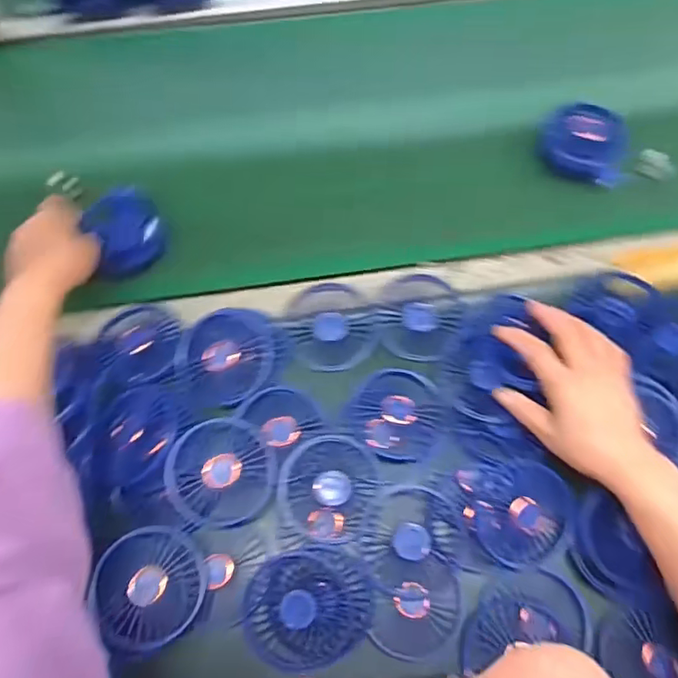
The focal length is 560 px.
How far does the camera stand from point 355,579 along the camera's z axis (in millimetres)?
464

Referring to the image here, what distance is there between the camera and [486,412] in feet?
1.655

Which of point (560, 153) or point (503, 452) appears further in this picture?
point (560, 153)

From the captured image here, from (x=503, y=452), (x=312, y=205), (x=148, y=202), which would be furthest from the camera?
(x=312, y=205)

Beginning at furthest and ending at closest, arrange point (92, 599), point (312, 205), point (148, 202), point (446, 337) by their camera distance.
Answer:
point (312, 205) > point (148, 202) > point (446, 337) > point (92, 599)

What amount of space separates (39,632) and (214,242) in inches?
18.09

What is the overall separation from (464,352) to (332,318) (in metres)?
0.132

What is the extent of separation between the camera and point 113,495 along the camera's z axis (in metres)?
0.484

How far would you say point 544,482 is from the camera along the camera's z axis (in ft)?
1.558

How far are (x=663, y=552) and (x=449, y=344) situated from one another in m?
0.238

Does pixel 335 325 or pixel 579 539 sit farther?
pixel 335 325

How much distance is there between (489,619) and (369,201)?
506 mm

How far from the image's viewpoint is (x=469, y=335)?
53.4 cm

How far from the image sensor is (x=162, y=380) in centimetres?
51.4

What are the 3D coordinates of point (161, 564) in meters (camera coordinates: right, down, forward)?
(-0.144, 0.182, 0.451)

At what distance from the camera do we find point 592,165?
613mm

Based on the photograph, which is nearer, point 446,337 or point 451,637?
point 451,637

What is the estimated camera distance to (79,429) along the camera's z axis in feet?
1.568

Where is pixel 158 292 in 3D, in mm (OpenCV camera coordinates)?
(-202, -52, 622)

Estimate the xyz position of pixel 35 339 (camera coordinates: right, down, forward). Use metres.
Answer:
(-0.233, 0.000, 0.427)

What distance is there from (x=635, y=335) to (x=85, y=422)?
1.652 feet

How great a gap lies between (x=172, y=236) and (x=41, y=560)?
1.320 feet

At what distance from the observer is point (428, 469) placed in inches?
19.49
